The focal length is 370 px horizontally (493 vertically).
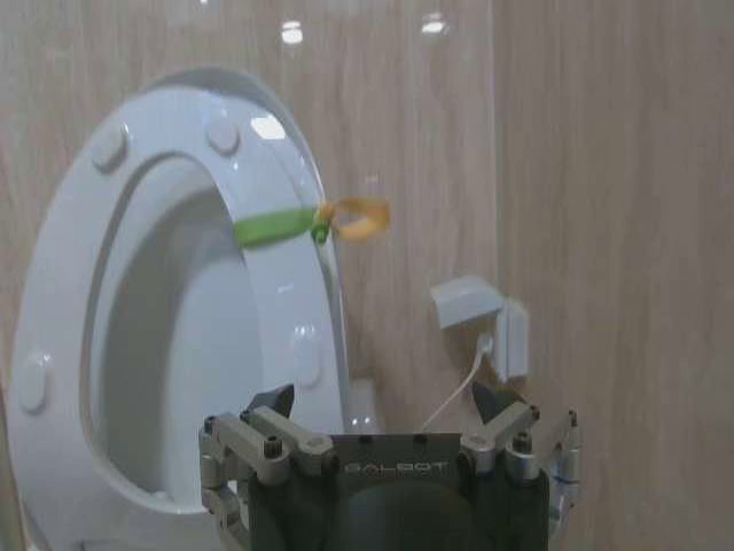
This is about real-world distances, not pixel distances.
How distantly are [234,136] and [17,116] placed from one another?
0.66 meters

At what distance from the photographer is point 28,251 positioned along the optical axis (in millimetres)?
756

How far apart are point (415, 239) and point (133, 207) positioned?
494 mm

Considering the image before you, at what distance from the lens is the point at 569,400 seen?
1.709ft

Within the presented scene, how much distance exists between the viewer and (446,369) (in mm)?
778

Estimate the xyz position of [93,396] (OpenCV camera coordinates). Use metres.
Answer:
(-0.314, 0.101, 0.417)

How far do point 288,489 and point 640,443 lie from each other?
41.4 cm

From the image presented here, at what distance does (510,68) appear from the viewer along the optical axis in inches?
25.82

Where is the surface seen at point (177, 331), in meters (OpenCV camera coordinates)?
(-0.258, 0.053, 0.494)

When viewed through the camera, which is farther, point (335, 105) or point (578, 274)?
point (335, 105)

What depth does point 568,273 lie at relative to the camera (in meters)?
0.51

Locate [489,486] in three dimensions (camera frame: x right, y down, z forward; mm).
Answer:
(40, 52, 123)

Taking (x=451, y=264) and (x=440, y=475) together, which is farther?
(x=451, y=264)

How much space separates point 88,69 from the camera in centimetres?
73.1

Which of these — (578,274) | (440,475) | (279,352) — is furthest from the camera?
(578,274)

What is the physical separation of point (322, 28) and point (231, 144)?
414 millimetres

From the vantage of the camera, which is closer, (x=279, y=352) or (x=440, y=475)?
(x=440, y=475)

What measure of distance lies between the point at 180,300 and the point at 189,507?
0.20 meters

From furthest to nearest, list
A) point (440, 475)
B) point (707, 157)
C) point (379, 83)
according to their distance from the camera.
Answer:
point (379, 83) > point (707, 157) > point (440, 475)

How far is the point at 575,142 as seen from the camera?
0.47 meters

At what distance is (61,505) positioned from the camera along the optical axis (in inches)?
16.04

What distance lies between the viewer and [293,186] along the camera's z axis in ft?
1.33

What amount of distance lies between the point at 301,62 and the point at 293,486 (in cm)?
72.1
